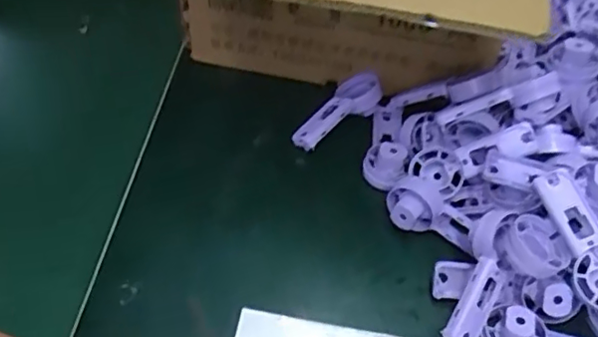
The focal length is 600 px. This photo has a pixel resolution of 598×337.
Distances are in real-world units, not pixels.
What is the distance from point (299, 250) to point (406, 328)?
0.097 metres

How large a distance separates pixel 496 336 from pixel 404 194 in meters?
0.114

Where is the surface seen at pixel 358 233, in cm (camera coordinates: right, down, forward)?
(4.5, 4.9, 44.9)

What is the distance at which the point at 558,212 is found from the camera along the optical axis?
1.273ft

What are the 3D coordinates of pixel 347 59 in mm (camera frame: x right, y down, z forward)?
(43, -97, 534)

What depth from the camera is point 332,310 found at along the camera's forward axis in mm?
407

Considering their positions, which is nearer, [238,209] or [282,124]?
[238,209]

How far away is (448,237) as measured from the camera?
443mm

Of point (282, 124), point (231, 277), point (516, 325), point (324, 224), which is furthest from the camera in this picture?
point (282, 124)

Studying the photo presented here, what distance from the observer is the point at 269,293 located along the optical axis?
16.27 inches

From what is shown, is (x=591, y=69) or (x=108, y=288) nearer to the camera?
(x=108, y=288)

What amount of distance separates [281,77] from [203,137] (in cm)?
10.1

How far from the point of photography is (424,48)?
0.497 metres

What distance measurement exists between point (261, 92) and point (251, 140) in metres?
0.061

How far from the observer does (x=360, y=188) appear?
0.475 m

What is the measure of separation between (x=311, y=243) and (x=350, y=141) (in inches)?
3.93

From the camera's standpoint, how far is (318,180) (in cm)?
48.4

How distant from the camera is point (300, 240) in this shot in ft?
1.480

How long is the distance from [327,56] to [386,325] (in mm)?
246

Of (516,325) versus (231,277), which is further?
(231,277)

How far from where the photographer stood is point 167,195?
1.554 feet

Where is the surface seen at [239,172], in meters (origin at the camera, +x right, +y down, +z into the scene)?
(-0.049, 0.004, 0.491)

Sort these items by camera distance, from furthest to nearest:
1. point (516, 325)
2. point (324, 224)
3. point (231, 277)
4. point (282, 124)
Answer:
point (282, 124), point (324, 224), point (231, 277), point (516, 325)
